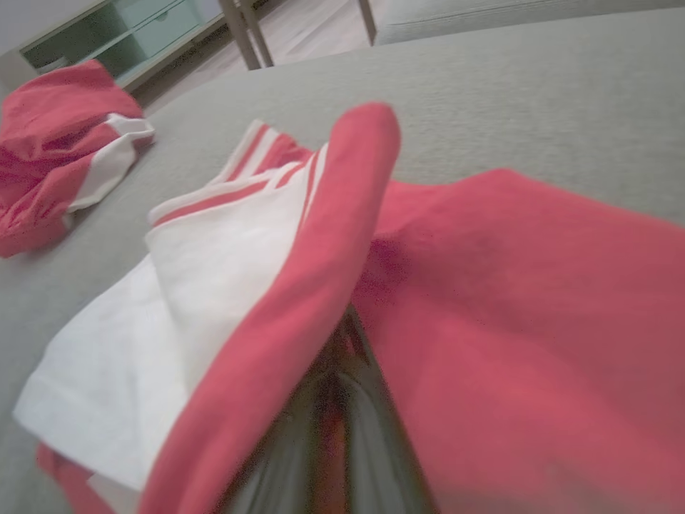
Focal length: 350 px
1. So how far away from us is point (220, 313) in this picture?
(A) 7 centimeters
(B) 14 centimeters
(C) 10 centimeters
C
2. I'd like the distance from the camera to point (415, 255).
(A) 7 centimeters
(B) 10 centimeters
B
3. Would you say point (63, 264) lies more than 11 centimeters from where the camera is?
(A) No
(B) Yes
B
4. point (114, 410) further from lens than point (108, 278)
(A) Yes
(B) No
B
5. I want to know how far point (85, 34) is from the camera.
(A) 174 centimeters
(B) 374 centimeters
(C) 81 centimeters
(D) 38 centimeters
A
6. How far back from the lens is point (329, 17)?
(A) 198 centimeters
(B) 121 centimeters
A
